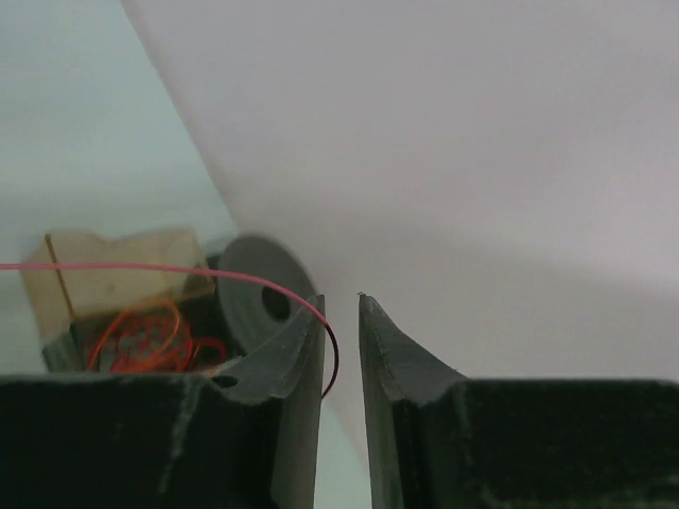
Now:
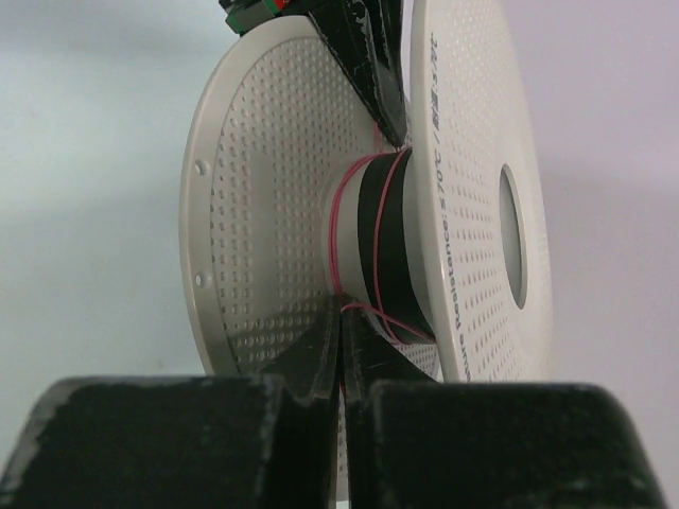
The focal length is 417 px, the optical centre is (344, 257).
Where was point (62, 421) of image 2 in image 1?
on the gripper
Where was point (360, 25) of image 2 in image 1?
moved
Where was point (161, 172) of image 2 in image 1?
out of view
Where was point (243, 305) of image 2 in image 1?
moved
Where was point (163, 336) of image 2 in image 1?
out of view
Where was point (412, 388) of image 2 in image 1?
on the gripper
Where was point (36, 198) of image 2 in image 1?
out of view
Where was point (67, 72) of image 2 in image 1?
out of view
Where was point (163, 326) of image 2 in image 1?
out of view
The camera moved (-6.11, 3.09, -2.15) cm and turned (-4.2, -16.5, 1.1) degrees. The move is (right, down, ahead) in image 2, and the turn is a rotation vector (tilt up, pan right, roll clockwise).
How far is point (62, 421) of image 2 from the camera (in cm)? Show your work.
In image 1: it moves with the camera, so can't triangulate
Depth by eye: about 3.2 cm
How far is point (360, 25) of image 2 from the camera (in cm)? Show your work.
In image 1: it moved, so can't triangulate
Depth by eye: about 16.0 cm
